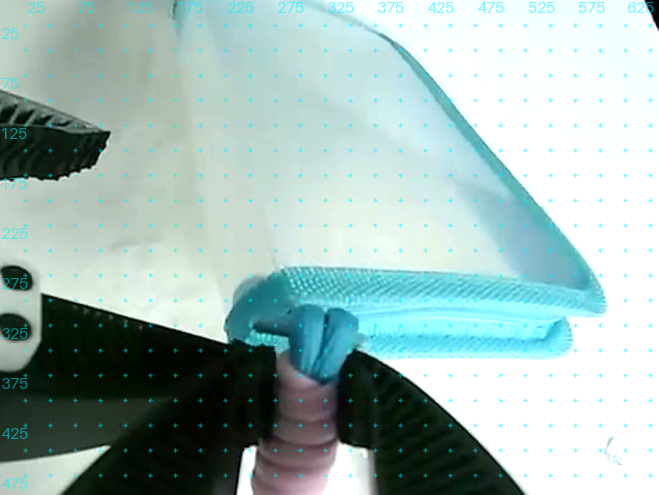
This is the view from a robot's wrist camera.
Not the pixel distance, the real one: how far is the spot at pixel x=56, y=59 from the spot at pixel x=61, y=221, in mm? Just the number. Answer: 73
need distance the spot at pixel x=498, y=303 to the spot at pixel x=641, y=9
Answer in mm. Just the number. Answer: 277
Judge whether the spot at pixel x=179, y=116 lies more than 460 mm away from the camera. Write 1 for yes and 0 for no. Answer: 0
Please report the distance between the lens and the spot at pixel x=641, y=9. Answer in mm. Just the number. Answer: 375
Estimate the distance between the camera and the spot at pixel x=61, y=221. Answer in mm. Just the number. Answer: 276
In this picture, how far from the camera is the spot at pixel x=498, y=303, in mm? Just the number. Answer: 190
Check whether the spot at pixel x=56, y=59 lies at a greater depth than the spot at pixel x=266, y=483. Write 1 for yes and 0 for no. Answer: 1
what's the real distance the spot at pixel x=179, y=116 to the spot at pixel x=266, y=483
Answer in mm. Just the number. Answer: 203
